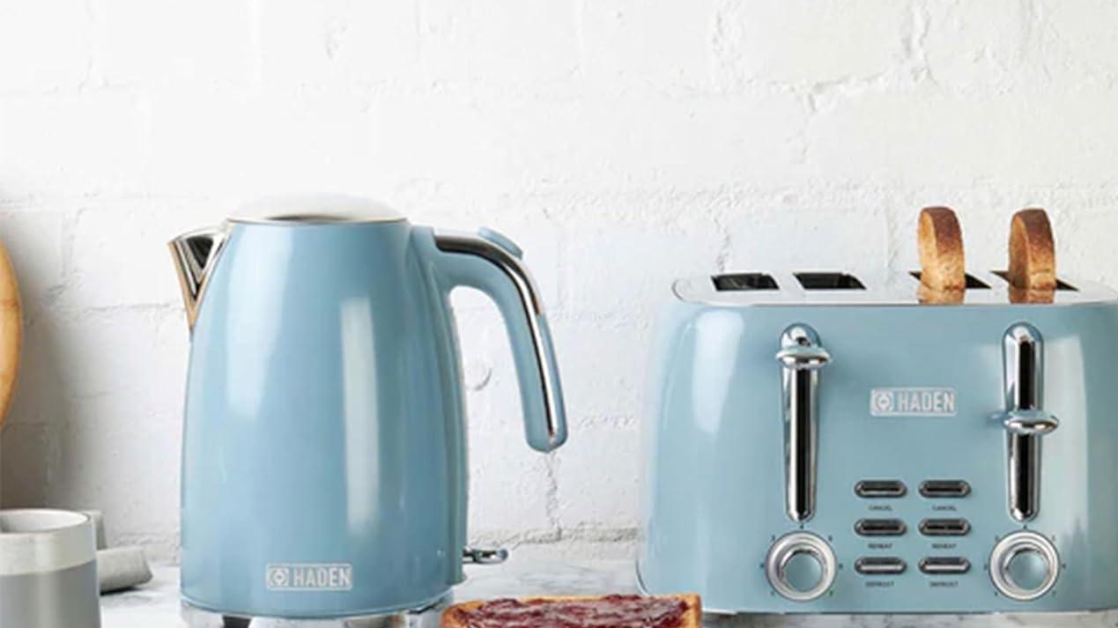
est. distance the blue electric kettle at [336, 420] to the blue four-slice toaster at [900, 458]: 33 centimetres
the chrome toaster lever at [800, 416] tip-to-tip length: 12 centimetres
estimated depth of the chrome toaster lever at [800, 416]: 175 centimetres
